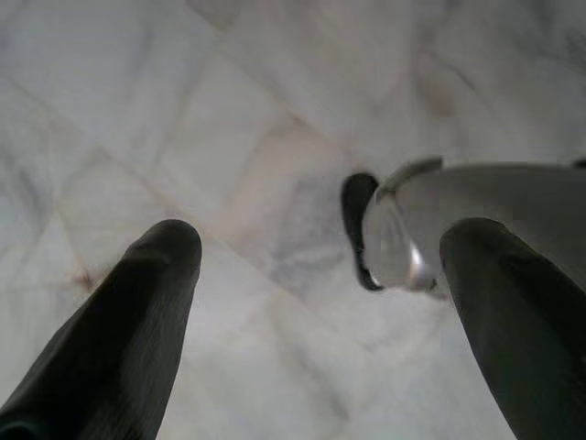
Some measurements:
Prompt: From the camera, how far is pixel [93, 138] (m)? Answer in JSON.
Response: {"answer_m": 0.60}

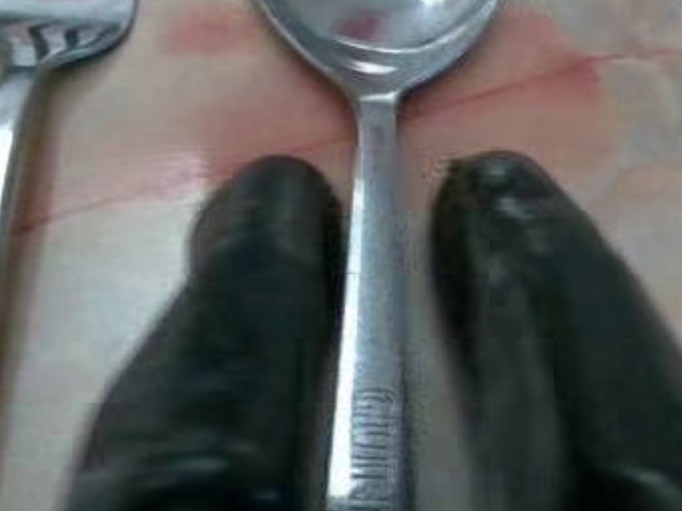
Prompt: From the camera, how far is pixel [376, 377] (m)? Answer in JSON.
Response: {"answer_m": 0.09}

